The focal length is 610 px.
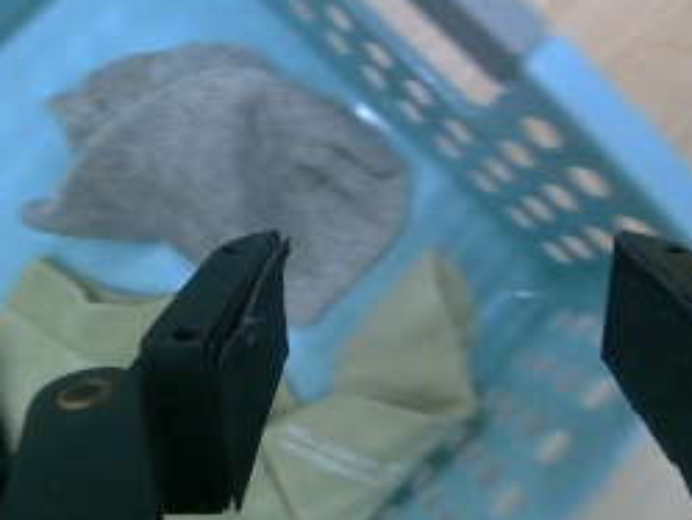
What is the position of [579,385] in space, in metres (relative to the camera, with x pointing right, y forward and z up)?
(0.054, 0.136, -0.029)

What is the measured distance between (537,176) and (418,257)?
58mm

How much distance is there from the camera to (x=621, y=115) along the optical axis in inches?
4.60

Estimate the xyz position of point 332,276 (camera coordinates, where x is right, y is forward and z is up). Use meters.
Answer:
(-0.004, 0.189, -0.005)

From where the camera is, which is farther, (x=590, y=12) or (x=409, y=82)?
(x=590, y=12)

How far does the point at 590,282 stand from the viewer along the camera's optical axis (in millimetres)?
166

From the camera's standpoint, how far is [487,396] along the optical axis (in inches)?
6.91

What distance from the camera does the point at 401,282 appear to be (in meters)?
0.181

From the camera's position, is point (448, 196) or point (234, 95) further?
point (448, 196)

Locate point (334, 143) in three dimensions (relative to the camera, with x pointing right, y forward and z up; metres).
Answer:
(-0.003, 0.170, 0.033)

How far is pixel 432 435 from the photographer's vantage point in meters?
0.159

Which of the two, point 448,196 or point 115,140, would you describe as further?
point 448,196

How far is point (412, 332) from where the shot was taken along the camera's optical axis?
0.170 metres

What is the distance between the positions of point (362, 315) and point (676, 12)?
0.503ft

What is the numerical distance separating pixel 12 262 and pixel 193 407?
0.151 metres

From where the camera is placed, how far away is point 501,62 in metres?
0.121

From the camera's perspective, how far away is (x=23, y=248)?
195mm

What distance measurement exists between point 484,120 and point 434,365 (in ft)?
0.219

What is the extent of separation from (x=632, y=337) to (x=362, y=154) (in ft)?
0.337

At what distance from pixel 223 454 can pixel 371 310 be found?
11.7 cm

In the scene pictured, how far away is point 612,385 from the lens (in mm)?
124
